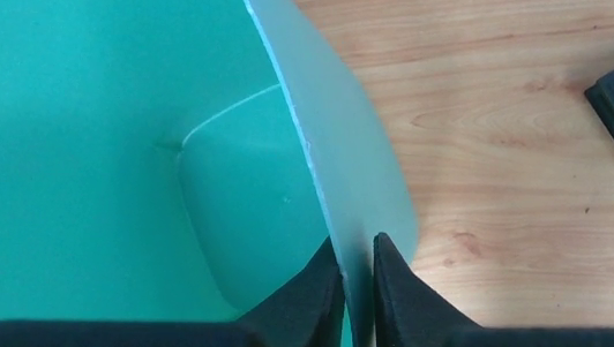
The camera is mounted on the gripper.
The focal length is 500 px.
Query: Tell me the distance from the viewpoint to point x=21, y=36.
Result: I'd estimate 21.6 centimetres.
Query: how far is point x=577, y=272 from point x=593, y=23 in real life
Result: About 17.3 centimetres apart.
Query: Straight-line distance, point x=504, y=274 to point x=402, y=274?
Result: Approximately 26.9 centimetres.
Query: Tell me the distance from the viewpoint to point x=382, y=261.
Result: Close to 11.3 centimetres.
